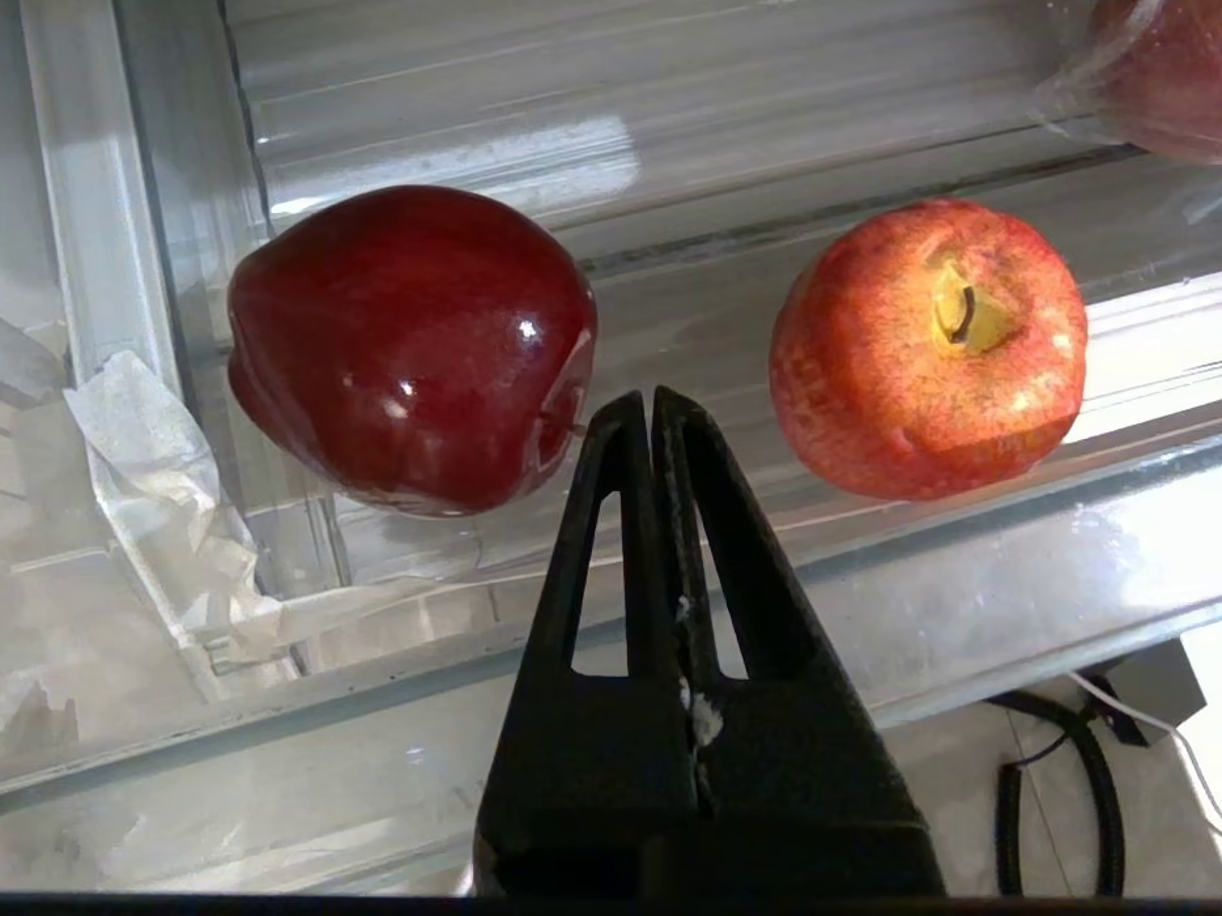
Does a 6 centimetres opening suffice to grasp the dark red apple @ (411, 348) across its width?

no

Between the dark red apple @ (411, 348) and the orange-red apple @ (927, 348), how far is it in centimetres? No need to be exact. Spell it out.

eleven centimetres

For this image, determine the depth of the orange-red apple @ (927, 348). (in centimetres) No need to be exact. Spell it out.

nineteen centimetres

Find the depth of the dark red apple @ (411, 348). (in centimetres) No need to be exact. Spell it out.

eighteen centimetres

